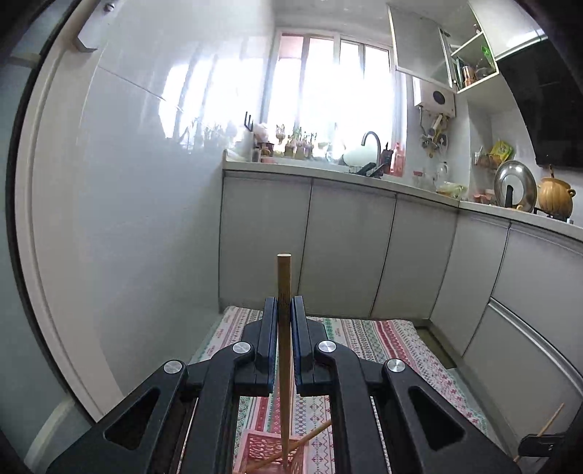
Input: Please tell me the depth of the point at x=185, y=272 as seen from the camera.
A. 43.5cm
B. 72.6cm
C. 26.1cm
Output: B. 72.6cm
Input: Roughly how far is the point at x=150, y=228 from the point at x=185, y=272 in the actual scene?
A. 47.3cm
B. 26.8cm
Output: B. 26.8cm
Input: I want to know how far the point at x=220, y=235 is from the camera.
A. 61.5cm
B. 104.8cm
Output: B. 104.8cm
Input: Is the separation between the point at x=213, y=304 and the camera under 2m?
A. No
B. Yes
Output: B. Yes
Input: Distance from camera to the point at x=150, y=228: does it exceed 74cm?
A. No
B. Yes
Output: A. No
